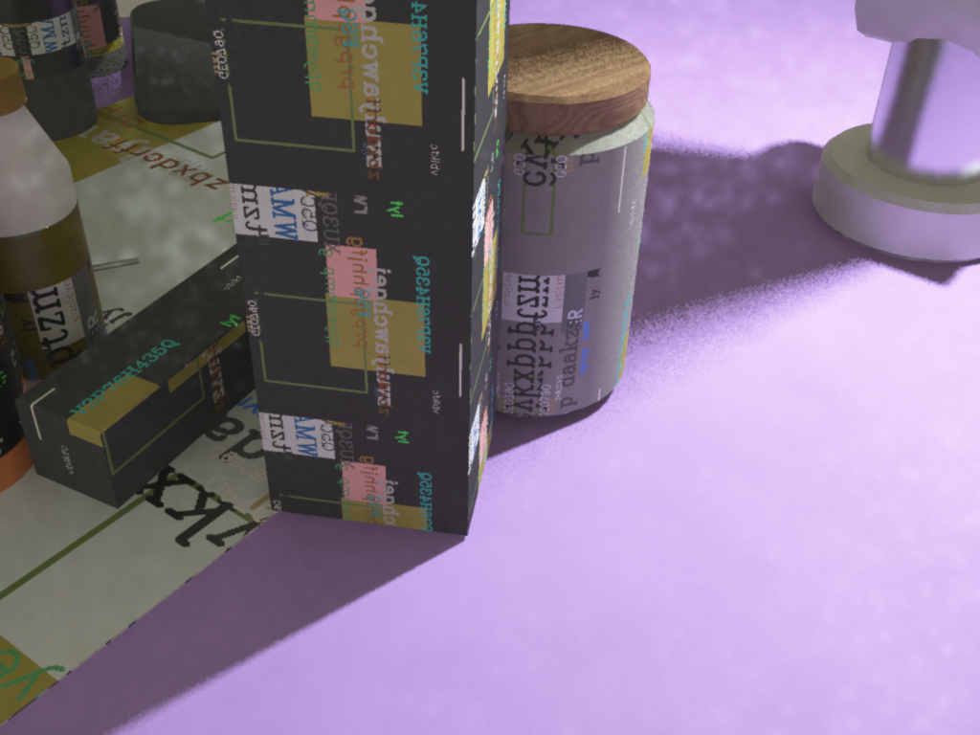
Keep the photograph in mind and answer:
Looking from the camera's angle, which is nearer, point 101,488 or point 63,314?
point 101,488

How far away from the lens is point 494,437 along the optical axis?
0.457 metres

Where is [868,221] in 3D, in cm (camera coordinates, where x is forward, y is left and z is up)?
(58.0, -20.0, 7.7)

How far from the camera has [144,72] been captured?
73.7cm

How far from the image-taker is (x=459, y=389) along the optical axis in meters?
0.368

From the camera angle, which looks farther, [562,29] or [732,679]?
[562,29]

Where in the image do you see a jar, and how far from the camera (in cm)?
(569, 214), 40.4 cm

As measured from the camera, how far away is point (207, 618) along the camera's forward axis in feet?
1.235

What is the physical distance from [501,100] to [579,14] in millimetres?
559

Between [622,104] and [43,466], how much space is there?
0.850ft

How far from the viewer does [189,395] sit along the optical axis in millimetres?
436

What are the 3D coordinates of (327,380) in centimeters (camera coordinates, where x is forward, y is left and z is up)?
(37.5, 5.6, -0.4)

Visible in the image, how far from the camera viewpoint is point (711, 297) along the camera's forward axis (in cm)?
54.9

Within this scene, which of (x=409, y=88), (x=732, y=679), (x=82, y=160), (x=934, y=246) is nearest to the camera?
(x=409, y=88)

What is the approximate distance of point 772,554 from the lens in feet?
1.337

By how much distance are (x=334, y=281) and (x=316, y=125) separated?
5.3cm

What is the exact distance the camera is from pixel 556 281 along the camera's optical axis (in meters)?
0.420

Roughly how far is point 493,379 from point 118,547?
154 millimetres
